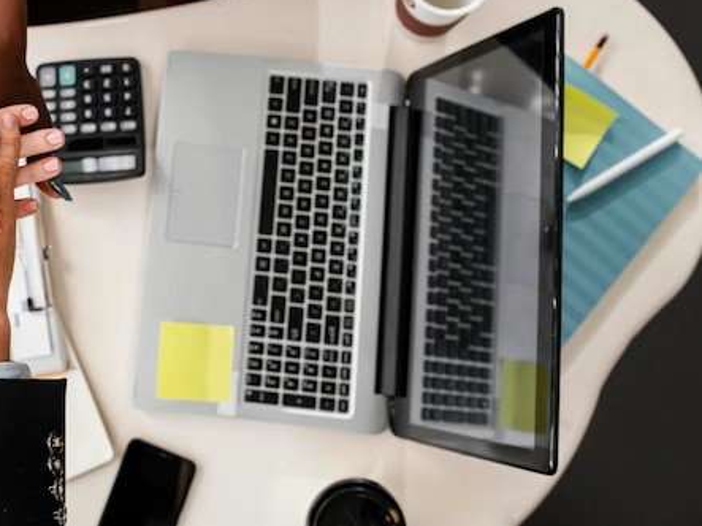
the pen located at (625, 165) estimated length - 0.14 m.
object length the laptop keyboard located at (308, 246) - 0.34 m.
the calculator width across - 0.13 m.
